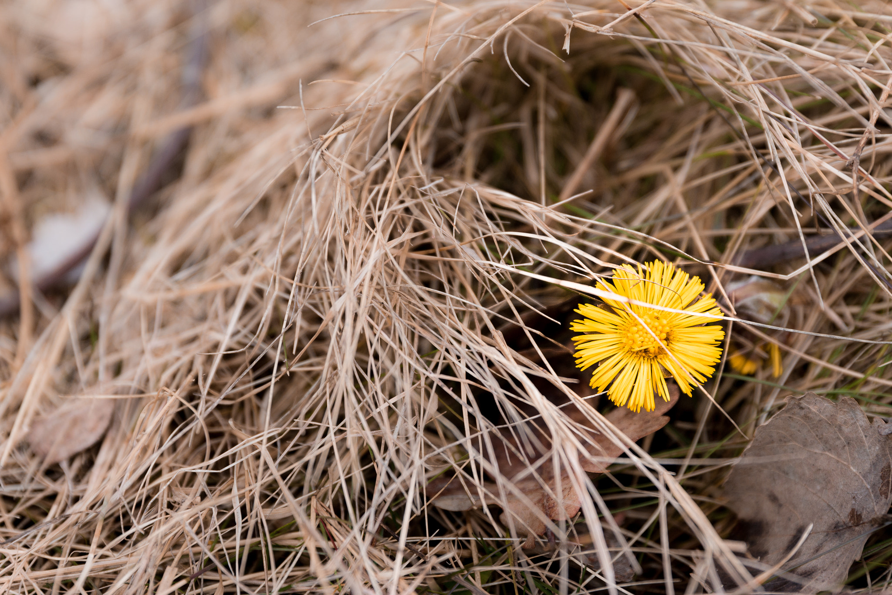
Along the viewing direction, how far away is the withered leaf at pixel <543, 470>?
4.6 in

